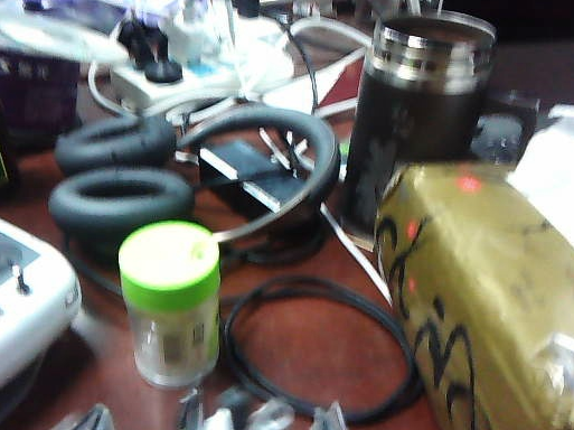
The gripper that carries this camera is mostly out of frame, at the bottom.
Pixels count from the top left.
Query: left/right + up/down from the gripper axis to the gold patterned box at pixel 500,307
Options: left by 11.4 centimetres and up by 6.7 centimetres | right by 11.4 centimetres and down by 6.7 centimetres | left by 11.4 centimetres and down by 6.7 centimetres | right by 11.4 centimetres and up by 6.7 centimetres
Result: right by 11.4 centimetres and down by 6.7 centimetres
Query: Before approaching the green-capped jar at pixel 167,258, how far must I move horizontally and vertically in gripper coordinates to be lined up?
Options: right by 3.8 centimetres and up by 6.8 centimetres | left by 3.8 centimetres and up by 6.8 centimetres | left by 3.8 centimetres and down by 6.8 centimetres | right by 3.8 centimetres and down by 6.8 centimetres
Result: left by 3.8 centimetres and down by 6.8 centimetres
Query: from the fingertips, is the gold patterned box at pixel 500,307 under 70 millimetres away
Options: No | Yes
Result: No
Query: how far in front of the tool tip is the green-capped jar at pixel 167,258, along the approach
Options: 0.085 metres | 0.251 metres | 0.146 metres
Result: 0.146 metres
